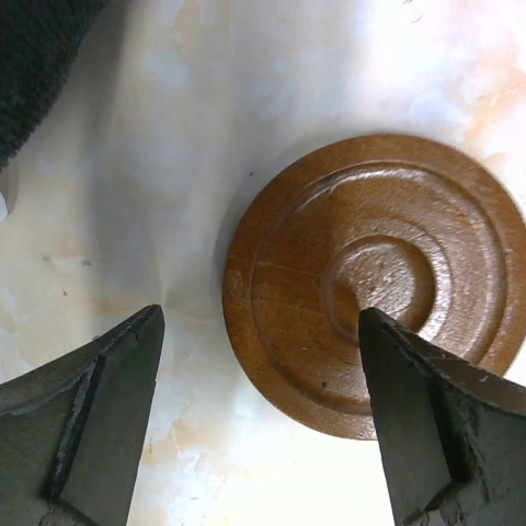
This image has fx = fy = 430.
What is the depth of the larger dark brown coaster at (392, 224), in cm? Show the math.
Physical size ≈ 10.8 cm
Edges: (235, 350), (515, 208)
Size in pixels = sqrt((515 - 235)^2 + (350 - 208)^2) = 314 px
Depth = focal length * physical size / size in pixels = 430 * 10.8 / 314 = 14.8 cm
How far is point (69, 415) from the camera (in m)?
0.079
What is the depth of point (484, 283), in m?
0.149
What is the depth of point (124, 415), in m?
0.109
